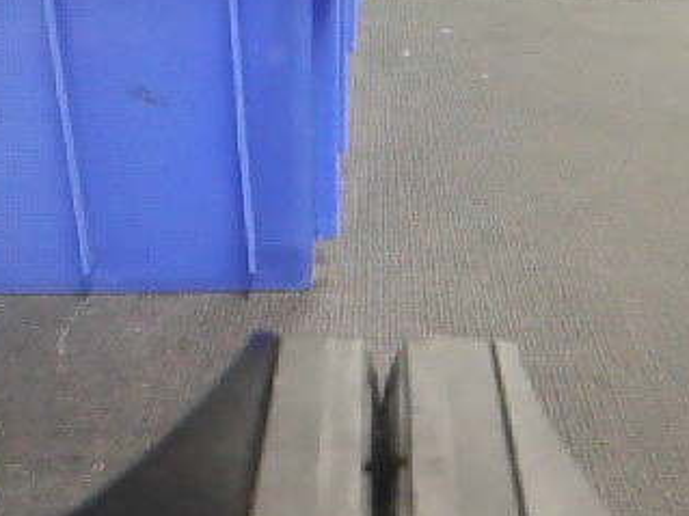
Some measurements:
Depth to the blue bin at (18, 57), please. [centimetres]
38.5
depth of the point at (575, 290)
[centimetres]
45.0
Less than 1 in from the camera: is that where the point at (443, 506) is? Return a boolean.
False
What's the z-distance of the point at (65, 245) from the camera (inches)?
16.8
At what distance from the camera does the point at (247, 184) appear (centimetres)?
41.0
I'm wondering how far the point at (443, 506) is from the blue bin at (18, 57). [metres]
0.337
